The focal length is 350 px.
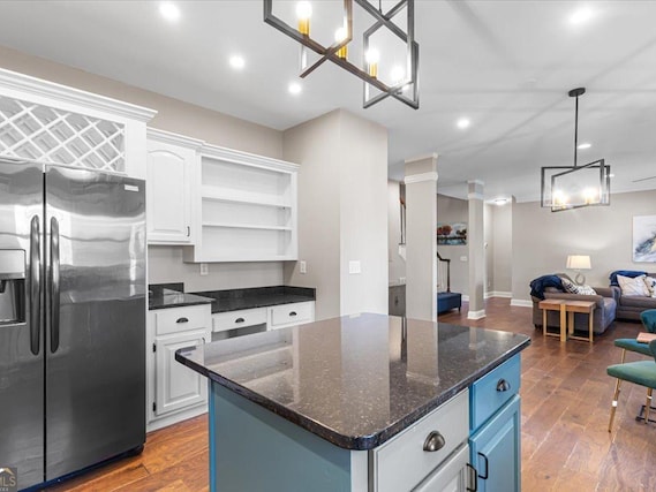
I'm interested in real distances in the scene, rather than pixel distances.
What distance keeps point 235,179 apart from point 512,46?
2.58 metres

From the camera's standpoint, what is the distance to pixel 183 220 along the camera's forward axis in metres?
2.96

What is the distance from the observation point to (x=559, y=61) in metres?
2.71

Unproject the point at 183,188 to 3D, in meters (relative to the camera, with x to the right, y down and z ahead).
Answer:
(-1.25, -0.50, 2.96)

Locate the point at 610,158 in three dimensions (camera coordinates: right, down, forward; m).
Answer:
(4.30, -1.34, 5.56)

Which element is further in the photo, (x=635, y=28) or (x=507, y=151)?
(x=507, y=151)

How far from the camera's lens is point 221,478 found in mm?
1205

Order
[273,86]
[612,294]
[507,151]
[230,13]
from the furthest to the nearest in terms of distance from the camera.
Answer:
[612,294]
[507,151]
[273,86]
[230,13]

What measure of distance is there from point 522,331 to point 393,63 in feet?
17.0

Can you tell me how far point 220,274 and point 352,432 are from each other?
2.98 m

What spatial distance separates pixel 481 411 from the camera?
124 cm

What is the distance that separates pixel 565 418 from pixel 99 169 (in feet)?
12.9

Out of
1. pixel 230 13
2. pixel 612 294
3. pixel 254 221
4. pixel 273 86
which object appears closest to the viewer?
pixel 230 13

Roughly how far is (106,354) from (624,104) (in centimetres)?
489

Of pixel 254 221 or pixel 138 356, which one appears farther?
pixel 254 221

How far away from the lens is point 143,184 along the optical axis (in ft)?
7.51

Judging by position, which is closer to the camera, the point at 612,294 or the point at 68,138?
the point at 68,138

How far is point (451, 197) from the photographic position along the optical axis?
937cm

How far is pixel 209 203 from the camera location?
133 inches

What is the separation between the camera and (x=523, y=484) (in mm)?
2072

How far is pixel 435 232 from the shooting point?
536 cm

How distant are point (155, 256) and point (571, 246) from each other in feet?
29.1

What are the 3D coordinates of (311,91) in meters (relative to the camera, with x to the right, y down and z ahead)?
(-0.15, -1.37, 3.10)
